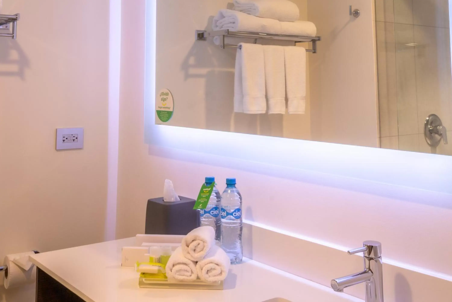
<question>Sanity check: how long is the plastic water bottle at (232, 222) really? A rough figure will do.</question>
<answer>0.2 meters</answer>
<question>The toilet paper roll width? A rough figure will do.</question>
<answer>0.1 meters</answer>
